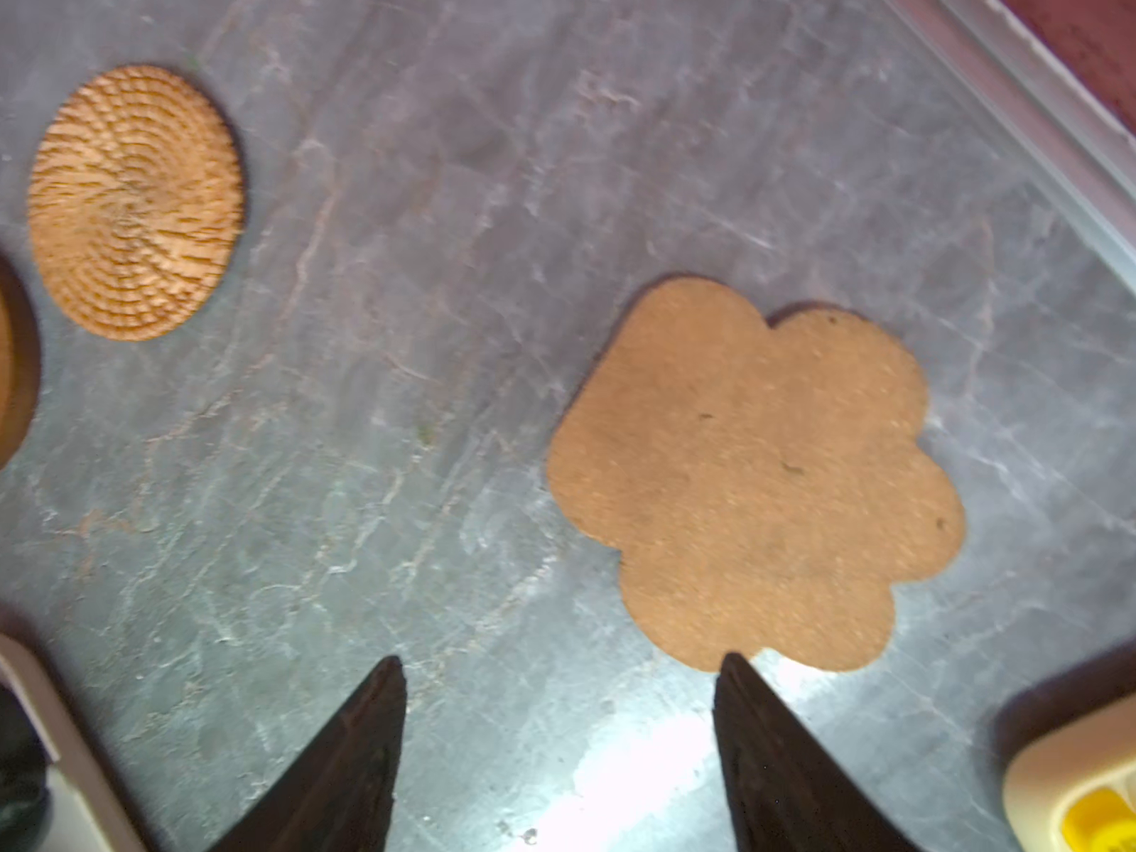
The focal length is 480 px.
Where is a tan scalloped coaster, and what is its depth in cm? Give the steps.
Location: (757, 480)
Edge pixels: (659, 648), (863, 317)
Span in pixels = √((863 - 659)² + (648 - 317)²) = 389 px
Real span ≈ 12.0 cm
Distance from the camera = focal length · real span / span in pixels = 480 · 12.0 / 389 = 14.8 cm
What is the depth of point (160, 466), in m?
0.20
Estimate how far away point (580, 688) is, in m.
0.17
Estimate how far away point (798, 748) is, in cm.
7.0
